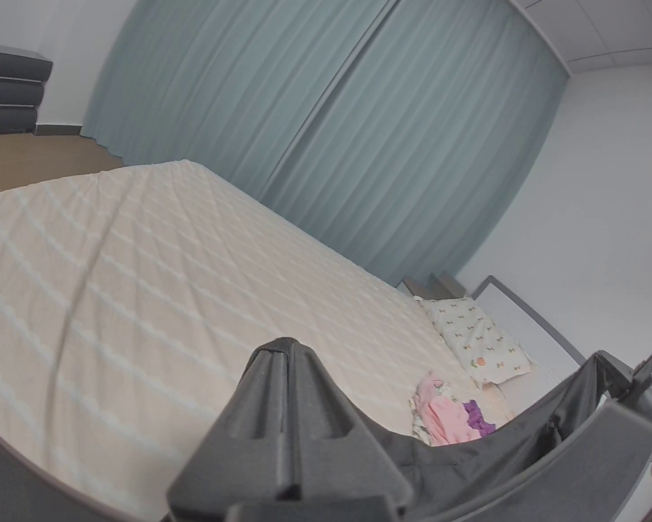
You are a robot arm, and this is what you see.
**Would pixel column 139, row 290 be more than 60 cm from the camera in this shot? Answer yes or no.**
No.

